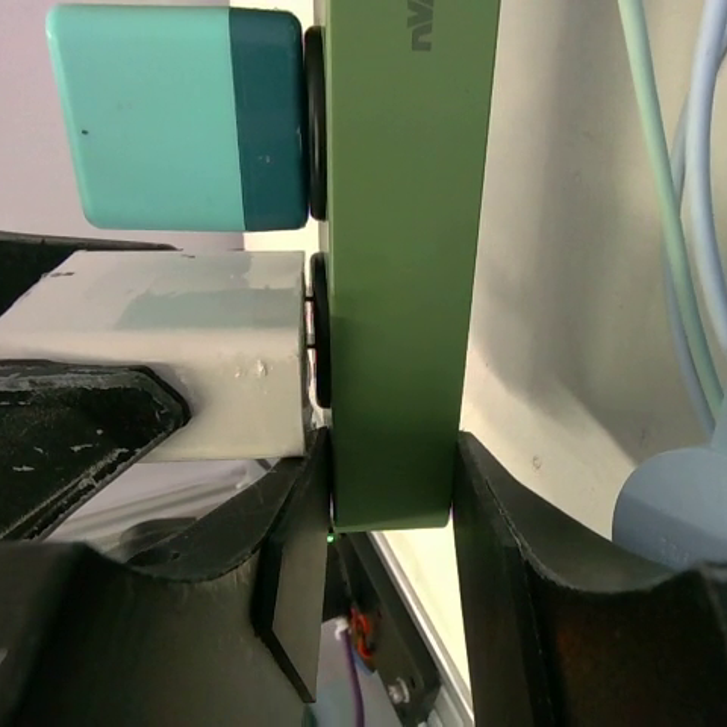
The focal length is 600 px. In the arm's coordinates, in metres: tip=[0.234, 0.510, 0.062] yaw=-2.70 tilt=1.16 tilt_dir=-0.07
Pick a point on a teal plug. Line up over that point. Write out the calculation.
Teal plug: at (184, 99)
Spot straight below the gripper: (558, 403)
Offset right in the picture ≈ -0.007 m
Offset up in the picture ≈ 0.079 m
Picture right, in the arm's axes = (cos(yaw), sin(yaw)) = (cos(-2.70), sin(-2.70)) = (-0.904, -0.427)
Picture up, in the arm's axes = (-sin(yaw), cos(yaw)) = (0.427, -0.904)
Move = offset right * picture right + offset up * picture up = -0.007 * (-0.904, -0.427) + 0.079 * (0.427, -0.904) = (0.040, -0.068) m
Goal = tip + move = (0.234, 0.510) + (0.040, -0.068) = (0.274, 0.442) m
Length of the move = sqrt(0.040^2 + (-0.068)^2) = 0.079 m
Lined up before the move (within 0.02 m)? 0.079 >= 0.02, so no
